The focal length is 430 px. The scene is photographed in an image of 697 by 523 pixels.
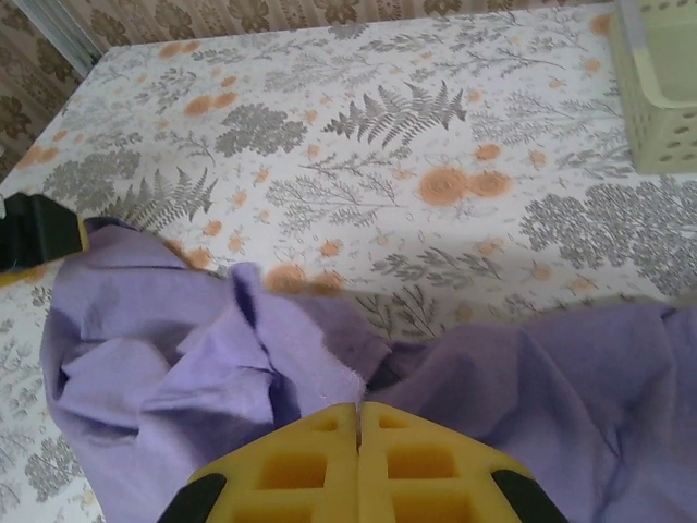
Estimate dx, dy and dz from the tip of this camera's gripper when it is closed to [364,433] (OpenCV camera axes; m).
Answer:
(0.001, -0.005, -0.018)

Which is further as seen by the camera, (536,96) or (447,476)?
(536,96)

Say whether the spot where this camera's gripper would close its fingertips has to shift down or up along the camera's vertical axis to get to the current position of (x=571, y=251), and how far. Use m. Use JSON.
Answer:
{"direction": "up", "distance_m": 0.044}

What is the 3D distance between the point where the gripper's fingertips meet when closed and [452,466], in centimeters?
3.0

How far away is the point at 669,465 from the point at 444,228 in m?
0.22

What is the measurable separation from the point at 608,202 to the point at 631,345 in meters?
0.13

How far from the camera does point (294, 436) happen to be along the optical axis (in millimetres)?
75

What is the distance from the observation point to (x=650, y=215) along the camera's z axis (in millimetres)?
330

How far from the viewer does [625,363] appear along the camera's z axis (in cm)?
26.7

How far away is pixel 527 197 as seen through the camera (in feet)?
1.20

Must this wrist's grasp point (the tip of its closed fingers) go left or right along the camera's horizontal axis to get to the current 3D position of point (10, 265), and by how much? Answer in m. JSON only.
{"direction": "left", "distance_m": 0.265}

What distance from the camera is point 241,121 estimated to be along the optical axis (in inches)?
20.76

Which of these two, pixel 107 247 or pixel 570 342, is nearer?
pixel 570 342

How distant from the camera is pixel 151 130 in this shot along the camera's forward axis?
56.9 cm

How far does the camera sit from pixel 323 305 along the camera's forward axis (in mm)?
321

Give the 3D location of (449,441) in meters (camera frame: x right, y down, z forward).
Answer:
(0.017, 0.031, 0.072)

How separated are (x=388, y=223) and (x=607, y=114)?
8.89 inches

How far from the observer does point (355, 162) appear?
0.44 m

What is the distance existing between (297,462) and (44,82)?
89.4 cm

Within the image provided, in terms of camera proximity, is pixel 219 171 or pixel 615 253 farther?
pixel 219 171

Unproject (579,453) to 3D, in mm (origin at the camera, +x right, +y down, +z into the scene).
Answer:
(132, 111, 243)

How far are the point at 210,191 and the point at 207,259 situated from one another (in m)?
0.09

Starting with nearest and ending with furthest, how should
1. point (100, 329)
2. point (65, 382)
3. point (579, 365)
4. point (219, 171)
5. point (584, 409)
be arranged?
1. point (584, 409)
2. point (579, 365)
3. point (65, 382)
4. point (100, 329)
5. point (219, 171)

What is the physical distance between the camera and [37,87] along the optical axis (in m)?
0.71

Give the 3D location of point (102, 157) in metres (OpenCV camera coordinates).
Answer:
(-0.336, -0.140, 0.568)

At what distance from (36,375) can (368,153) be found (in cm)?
39.6

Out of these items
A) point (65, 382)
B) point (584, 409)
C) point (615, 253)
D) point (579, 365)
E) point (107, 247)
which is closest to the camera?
point (584, 409)
